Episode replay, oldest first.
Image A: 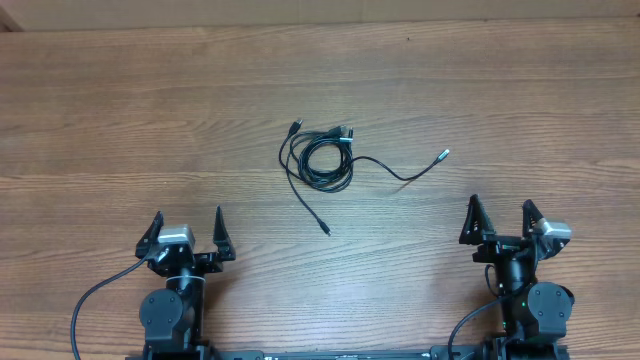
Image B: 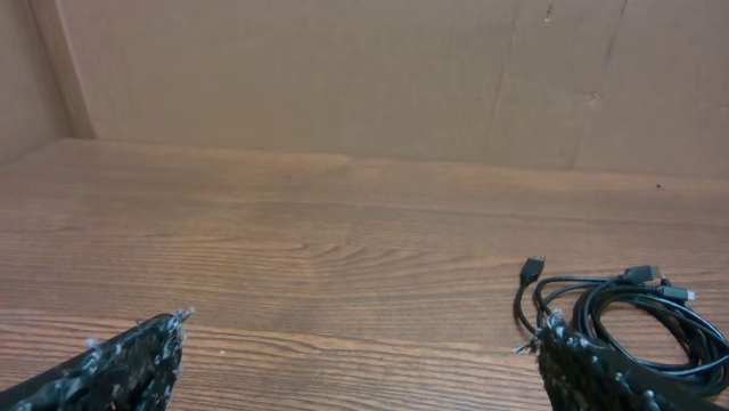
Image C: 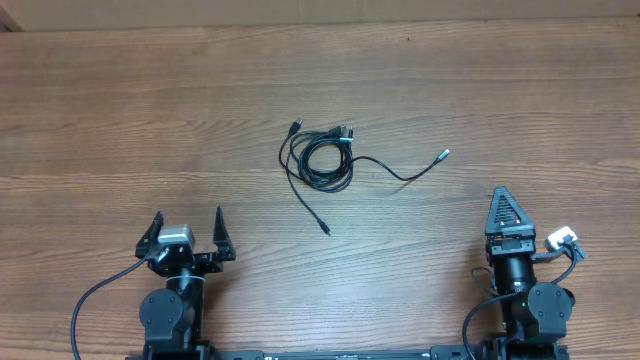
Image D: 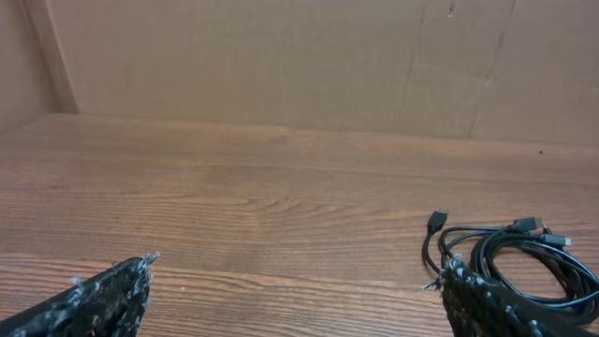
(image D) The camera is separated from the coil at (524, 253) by 13.4 inches.
